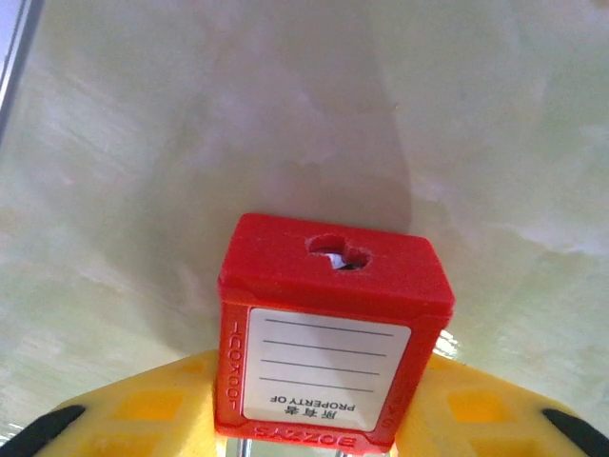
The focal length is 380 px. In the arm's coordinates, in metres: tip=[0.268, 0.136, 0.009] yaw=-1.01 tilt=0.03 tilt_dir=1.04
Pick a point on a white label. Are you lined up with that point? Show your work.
White label: at (318, 370)
Where the gripper would land: (308, 345)
Offset right in the image ~ 0.002 m
Offset up in the image ~ 0.016 m (as if seen from straight overhead; perspective puts the point's pixel below the landing spot)
Image right, in the arm's axes = (cos(yaw), sin(yaw)) = (cos(-1.01), sin(-1.01)) = (0.532, -0.847)
Image up, in the arm's axes = (-sin(yaw), cos(yaw)) = (0.847, 0.532)
Move = offset right * image right + offset up * image up = 0.002 * (0.532, -0.847) + 0.016 * (0.847, 0.532) = (0.015, 0.007) m
Goal = tip + move = (0.268, 0.136) + (0.015, 0.007) = (0.283, 0.143) m
Length of the move = sqrt(0.015**2 + 0.007**2) = 0.017 m
Lined up (within 0.02 m)? 0.017 < 0.02, so yes
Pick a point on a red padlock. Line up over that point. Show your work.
Red padlock: at (337, 311)
Where the gripper would land: (308, 345)
Offset right in the image ~ 0.005 m
Offset up in the image ~ 0.030 m
Image right, in the arm's axes = (cos(yaw), sin(yaw)) = (cos(-1.01), sin(-1.01)) = (0.532, -0.847)
Image up, in the arm's axes = (-sin(yaw), cos(yaw)) = (0.847, 0.532)
Move = offset right * image right + offset up * image up = 0.005 * (0.532, -0.847) + 0.030 * (0.847, 0.532) = (0.028, 0.012) m
Goal = tip + move = (0.268, 0.136) + (0.028, 0.012) = (0.296, 0.148) m
Length of the move = sqrt(0.028**2 + 0.012**2) = 0.030 m
Lined up already (within 0.02 m)? 0.030 >= 0.02, so no
